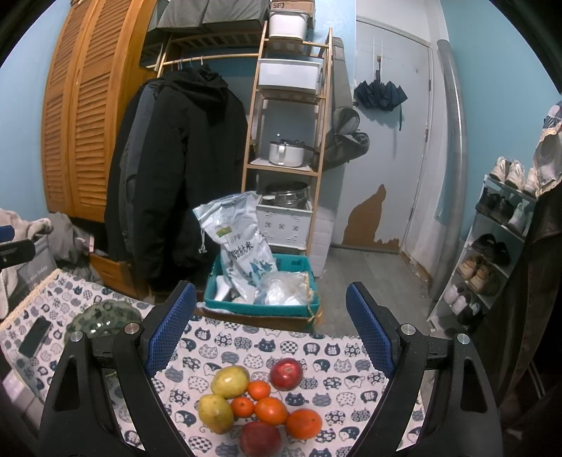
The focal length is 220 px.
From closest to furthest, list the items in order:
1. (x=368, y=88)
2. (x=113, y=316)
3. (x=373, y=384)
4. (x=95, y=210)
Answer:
1. (x=373, y=384)
2. (x=113, y=316)
3. (x=95, y=210)
4. (x=368, y=88)

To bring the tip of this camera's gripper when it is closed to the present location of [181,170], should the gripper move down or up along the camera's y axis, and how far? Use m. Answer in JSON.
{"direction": "up", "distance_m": 0.218}

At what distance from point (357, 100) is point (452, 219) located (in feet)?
3.474

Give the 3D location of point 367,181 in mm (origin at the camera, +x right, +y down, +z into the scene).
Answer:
(744, -356, 1534)

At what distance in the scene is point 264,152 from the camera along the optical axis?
1.064 m

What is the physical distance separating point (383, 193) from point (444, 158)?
61.1 centimetres

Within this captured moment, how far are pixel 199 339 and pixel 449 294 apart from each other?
1172 mm

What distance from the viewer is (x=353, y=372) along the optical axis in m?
0.387

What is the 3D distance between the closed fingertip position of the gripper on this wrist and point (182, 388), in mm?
379

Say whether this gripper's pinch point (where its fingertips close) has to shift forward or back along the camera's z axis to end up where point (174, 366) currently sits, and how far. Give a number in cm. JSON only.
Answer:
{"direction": "forward", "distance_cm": 22.1}

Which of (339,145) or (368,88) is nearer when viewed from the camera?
(339,145)

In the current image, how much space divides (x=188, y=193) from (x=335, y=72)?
0.761m

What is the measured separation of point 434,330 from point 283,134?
1374 millimetres

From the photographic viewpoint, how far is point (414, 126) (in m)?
1.311

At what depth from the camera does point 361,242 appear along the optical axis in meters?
1.733

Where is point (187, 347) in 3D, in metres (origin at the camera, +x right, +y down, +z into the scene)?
(-0.190, 0.270, 0.407)

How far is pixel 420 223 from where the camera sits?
4.908ft

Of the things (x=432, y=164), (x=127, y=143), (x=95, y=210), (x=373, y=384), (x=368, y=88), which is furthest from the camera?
(x=432, y=164)

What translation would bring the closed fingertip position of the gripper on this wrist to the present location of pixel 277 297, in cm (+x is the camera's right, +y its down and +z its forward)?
(1.7, 17.9, 51.4)

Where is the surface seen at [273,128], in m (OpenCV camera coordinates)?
(0.010, -0.501, 1.018)

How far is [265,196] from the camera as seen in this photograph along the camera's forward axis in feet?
3.022

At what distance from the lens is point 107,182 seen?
69.2cm

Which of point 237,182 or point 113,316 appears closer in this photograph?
point 113,316

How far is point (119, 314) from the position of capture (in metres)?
0.448

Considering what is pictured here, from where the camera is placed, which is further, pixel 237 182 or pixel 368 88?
pixel 368 88

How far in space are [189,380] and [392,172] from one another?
1767mm

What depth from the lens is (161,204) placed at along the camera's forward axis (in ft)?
2.023
